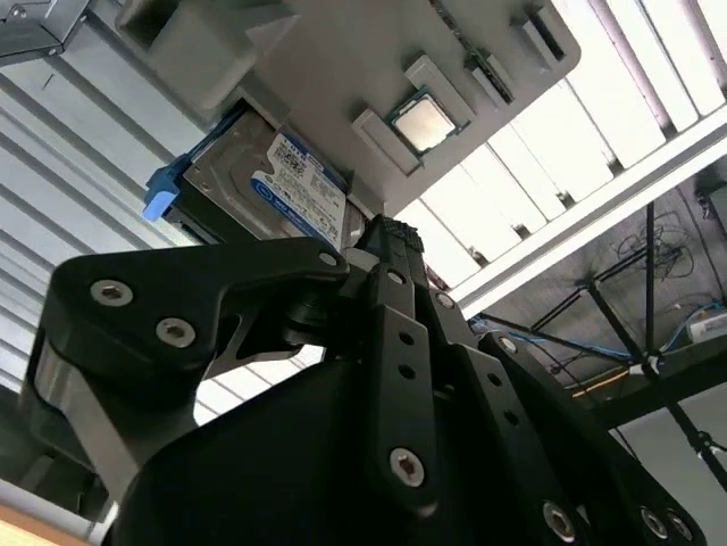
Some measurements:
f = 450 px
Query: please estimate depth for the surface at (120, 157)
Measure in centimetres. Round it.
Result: 33 centimetres
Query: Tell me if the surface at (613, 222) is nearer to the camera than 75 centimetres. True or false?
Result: True
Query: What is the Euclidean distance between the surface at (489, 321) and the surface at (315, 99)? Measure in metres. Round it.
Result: 1.20 metres
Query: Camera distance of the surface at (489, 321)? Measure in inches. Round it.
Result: 55 inches
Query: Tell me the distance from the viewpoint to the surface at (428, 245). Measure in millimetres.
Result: 367 millimetres
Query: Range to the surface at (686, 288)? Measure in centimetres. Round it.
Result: 135 centimetres
